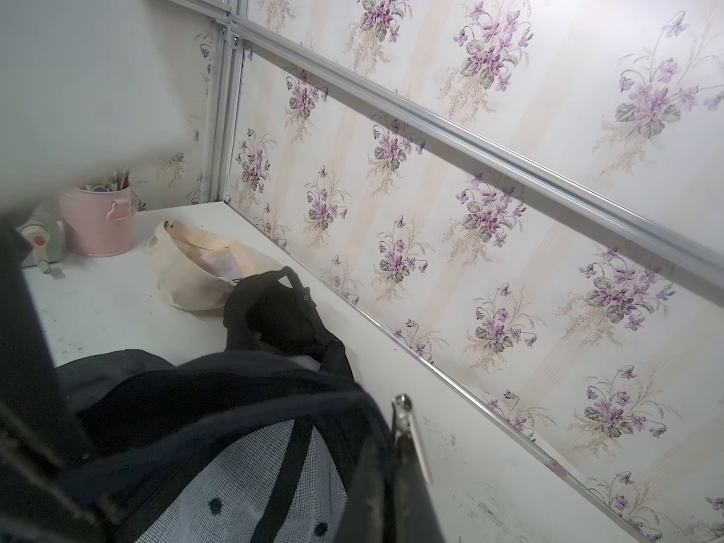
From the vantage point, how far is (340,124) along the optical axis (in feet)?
2.153

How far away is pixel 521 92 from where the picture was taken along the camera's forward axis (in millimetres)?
467

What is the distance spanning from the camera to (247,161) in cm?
82.6

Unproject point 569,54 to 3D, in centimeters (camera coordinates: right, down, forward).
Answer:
(29.3, -28.5, 42.5)

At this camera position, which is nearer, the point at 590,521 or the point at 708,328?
the point at 708,328

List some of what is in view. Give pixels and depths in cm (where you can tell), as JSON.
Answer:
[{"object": "black cap", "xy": [281, 314], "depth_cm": 52.2}, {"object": "buckle", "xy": [405, 421]}]

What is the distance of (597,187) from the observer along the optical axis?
1.444ft

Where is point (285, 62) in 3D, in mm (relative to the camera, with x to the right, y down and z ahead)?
(-159, -413, 684)

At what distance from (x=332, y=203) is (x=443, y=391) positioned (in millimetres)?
435

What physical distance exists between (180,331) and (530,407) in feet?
2.050

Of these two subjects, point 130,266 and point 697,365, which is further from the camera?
point 130,266

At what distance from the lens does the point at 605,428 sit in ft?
1.678

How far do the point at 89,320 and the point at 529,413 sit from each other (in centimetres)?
73.9

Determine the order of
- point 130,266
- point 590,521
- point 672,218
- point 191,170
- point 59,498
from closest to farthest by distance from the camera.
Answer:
point 59,498 < point 672,218 < point 590,521 < point 130,266 < point 191,170

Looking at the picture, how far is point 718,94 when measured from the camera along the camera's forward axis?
35.2 centimetres

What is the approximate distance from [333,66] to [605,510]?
0.872m

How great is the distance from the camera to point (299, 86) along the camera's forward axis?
0.683 meters

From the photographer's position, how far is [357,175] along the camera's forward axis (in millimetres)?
664
